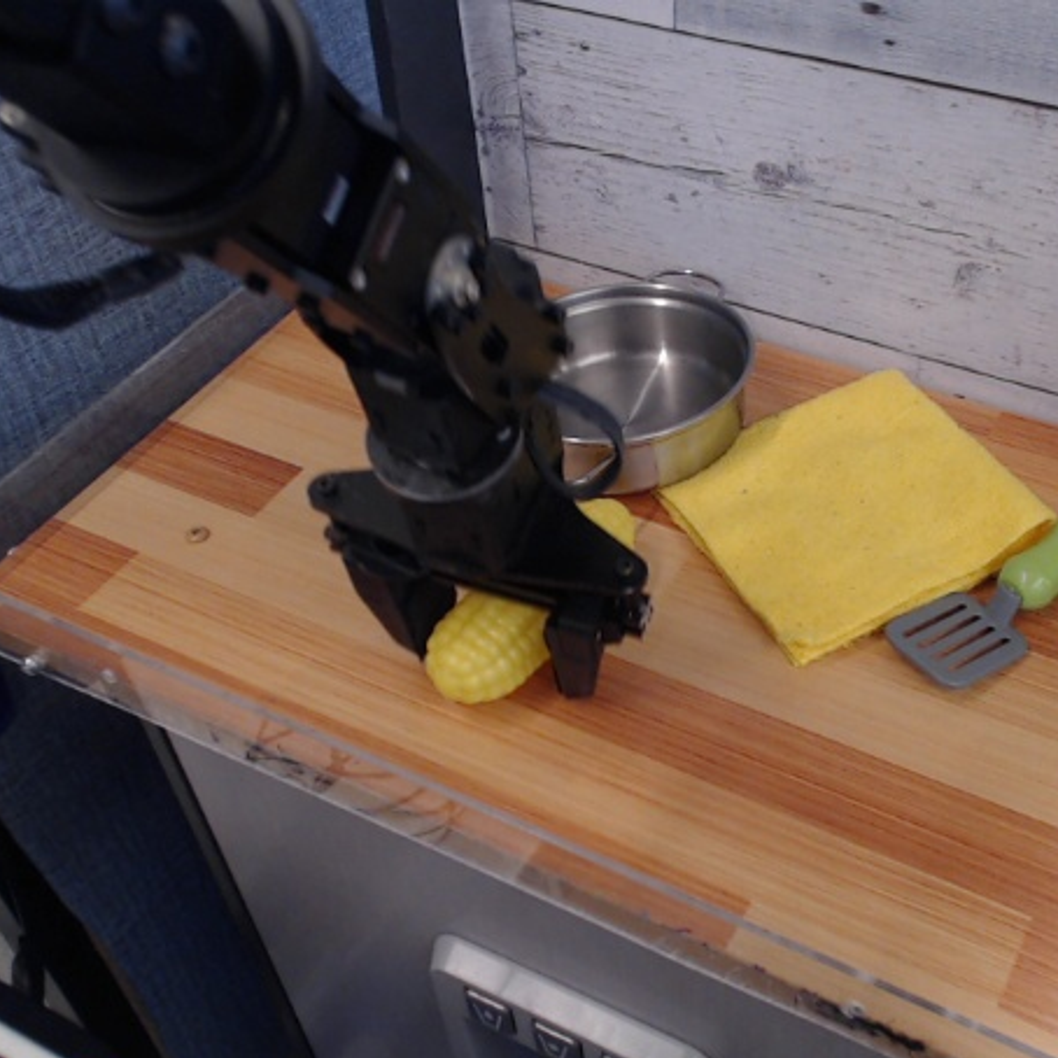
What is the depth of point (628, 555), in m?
0.390
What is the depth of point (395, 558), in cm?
41.5
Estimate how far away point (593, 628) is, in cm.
39.5
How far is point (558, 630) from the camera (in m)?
0.398
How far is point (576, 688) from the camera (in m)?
0.431
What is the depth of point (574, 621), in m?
0.397
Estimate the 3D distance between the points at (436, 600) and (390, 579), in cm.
4.0
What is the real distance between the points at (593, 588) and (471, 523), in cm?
3.9
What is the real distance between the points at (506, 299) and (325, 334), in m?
0.046
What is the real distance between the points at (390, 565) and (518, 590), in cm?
3.9
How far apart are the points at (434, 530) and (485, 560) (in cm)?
1.6
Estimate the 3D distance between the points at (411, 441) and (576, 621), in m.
0.078
